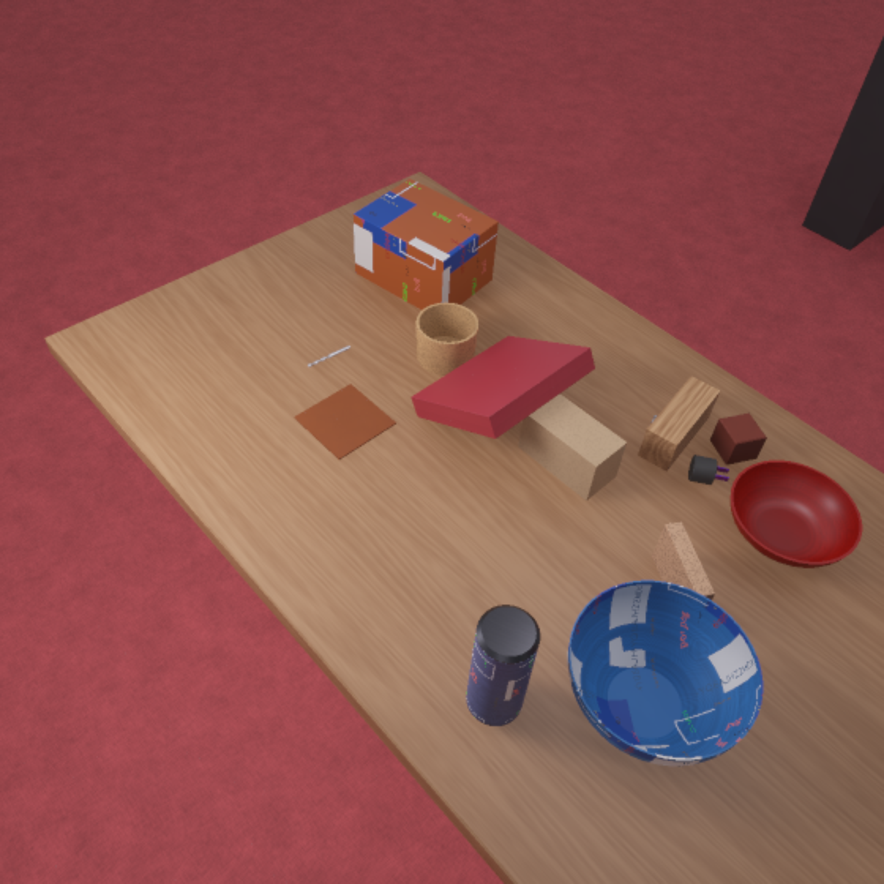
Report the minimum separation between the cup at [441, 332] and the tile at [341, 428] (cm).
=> 9.0 cm
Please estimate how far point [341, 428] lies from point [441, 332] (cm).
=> 20.5 cm
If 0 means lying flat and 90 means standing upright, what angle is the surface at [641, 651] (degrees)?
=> 43 degrees
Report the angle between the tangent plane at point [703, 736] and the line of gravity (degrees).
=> 41 degrees
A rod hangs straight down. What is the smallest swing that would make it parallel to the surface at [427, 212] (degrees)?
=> 90 degrees
